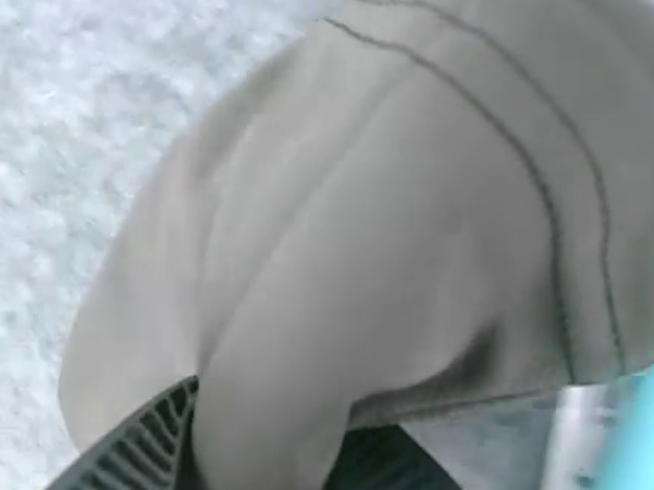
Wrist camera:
- Order the surface at 226,461 and the surface at 18,299 by distance to the camera: which is closest?
a: the surface at 18,299
b: the surface at 226,461
- b: the surface at 226,461
- Distance of the surface at 226,461 relative to the surface at 367,469?
a: 4.9 cm
b: 2.2 cm
- b: 2.2 cm
- Check whether the distance from the camera to the surface at 124,134 exceeds 10 cm.
a: No
b: Yes
- b: Yes
- How far off is the surface at 124,134 from the surface at 162,128?
a: 2.7 cm
b: 1.3 cm
- b: 1.3 cm
- If I'm looking through this camera, how far away is the surface at 367,469?
a: 30.6 cm
b: 10.2 cm
c: 17.6 cm
d: 5.9 cm
- b: 10.2 cm
- The surface at 63,33 is how far from the camera?
a: 6.4 cm
b: 11.7 cm
c: 21.6 cm
- c: 21.6 cm
- Where along the depth axis is the surface at 217,431, counting from the camera?
a: 22.4 cm
b: 10.5 cm
- b: 10.5 cm
- depth of the surface at 162,128
a: 39.9 cm
b: 73.3 cm
c: 21.7 cm
- c: 21.7 cm
